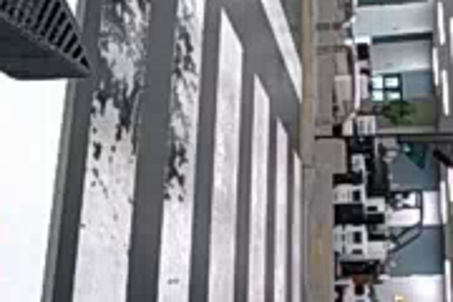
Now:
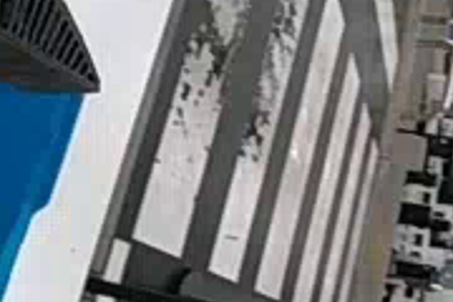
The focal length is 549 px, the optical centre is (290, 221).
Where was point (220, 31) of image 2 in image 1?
[120, 84]
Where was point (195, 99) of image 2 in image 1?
[108, 156]
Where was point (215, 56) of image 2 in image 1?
[120, 109]
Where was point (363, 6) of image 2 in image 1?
[258, 25]
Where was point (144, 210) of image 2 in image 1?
[79, 277]
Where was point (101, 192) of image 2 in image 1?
out of view
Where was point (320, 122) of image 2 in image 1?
[238, 147]
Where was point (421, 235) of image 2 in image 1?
[359, 232]
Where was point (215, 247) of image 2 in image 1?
[158, 295]
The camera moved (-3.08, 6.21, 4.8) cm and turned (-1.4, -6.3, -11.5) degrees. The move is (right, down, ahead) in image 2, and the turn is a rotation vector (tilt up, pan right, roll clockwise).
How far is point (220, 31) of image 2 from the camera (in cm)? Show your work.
Same point in image 1: (120, 84)
Lens distortion: small
Without the rotation = (120, 84) rotated by (1.4, 6.3, 11.5) degrees = (214, 49)
Shift in y = 49 - 31 = 18 px
Pixels from centre = 49 - 221 = -172 px
Depth = (focal length × move down - pixels from centre × move ahead) / shift = (549 × 6.21 - (-172) × 4.8) / 18 = (3409.29 - (-825.6)) / 18 = 4234.89 / 18 = 235.3 cm
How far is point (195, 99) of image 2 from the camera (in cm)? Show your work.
Same point in image 1: (108, 156)
Lens distortion: small
Without the rotation = (108, 156) rotated by (1.4, 6.3, 11.5) degrees = (189, 116)
Shift in y = 116 - 99 = 17 px
Pixels from centre = 116 - 221 = -105 px
Depth = (focal length × move down - pixels from centre × move ahead) / shift = (549 × 6.21 - (-105) × 4.8) / 17 = (3409.29 - (-504)) / 17 = 3913.29 / 17 = 230.2 cm
